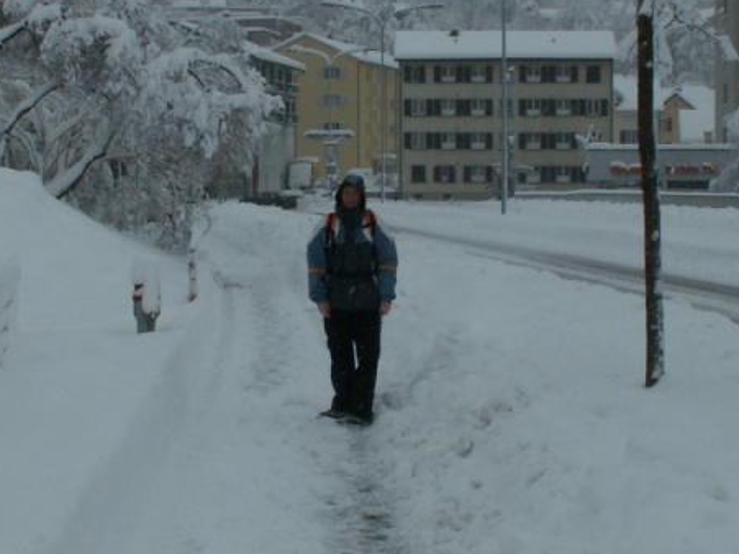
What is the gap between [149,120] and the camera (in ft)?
80.0

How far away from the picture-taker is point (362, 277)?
10.2 metres

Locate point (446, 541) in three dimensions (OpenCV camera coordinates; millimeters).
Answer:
(447, 1544, 7048)

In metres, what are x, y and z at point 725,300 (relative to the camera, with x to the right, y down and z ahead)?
(5.41, 0.35, 18.29)

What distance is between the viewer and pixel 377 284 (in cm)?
1015

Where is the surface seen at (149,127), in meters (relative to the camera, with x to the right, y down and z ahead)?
(-4.63, -3.16, 24.65)

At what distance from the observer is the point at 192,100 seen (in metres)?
24.0

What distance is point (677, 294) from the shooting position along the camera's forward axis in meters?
19.0

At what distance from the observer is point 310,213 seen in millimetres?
52179

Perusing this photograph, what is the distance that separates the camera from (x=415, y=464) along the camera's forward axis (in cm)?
876

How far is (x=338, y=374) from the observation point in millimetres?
10494

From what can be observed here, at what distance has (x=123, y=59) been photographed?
2314 centimetres
